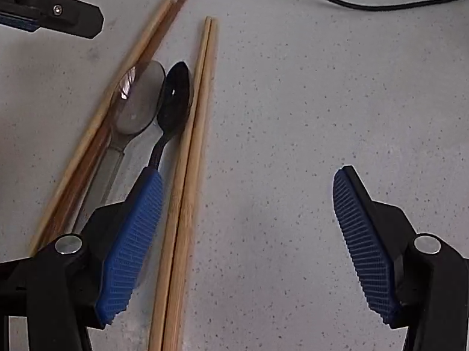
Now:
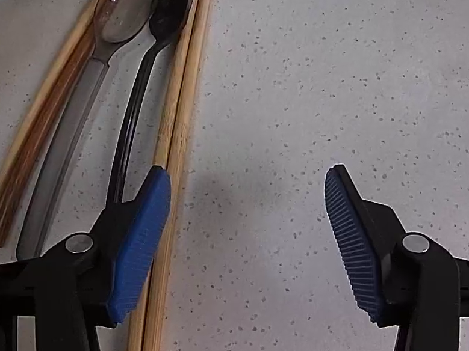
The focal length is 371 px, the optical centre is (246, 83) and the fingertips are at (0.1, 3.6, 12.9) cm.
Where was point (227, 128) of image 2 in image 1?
[225, 206]
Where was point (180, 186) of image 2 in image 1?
[188, 254]
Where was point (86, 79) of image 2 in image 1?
[105, 164]
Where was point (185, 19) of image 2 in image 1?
[187, 114]
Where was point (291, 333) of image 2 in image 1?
out of view
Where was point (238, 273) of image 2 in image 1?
[238, 324]
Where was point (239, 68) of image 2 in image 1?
[234, 155]
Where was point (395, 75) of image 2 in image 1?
[369, 153]
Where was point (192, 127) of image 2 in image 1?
[196, 205]
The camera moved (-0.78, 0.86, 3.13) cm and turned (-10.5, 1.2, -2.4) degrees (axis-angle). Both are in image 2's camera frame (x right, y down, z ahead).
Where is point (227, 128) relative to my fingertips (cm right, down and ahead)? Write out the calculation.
Match in image 1: (225, 206)
Lens distortion: small
Corrected for the turn = (225, 206) rotated by (10.5, -1.2, 2.4) degrees = (215, 133)
Parallax in x = 215 − 227 = -12 px
Pixels from centre = 215 − 246 = -31 px
Depth = (focal length × move right − pixels from centre × move ahead) / parallax = (371 × (-0.78) − (-31) × 3.13) / (-12) = (-289.38 − (-97.03)) / (-12) = -192.35 / (-12) = 16.0 cm
Right of the camera = (x − centre x) × depth / focal length = (227 − 246) × 16.0 / 371 = -0.8 cm
Down from the camera = (y − centre y) × depth / focal length = (128 − 83) × 16.0 / 371 = 1.9 cm
Offset = (right, down, depth) − fingertips = (-0.8, 1.9, 16.0) − (0.1, 3.6, 12.9) = (-0.9, -1.7, 3.1) cm
Would closing now pinch that exact spot? no
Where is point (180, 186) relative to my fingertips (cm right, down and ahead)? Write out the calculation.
Match in image 1: (188, 254)
Lens distortion: too large to triangulate
Estimated depth ≈ 14.7 cm
Right of the camera ≈ -2.7 cm
Down from the camera ≈ 4.3 cm
Offset = (right, down, depth) − fingertips = (-2.7, 4.3, 14.7) − (0.1, 3.6, 12.9) = (-2.8, 0.7, 1.8) cm
Would closing now pinch that exact spot? no
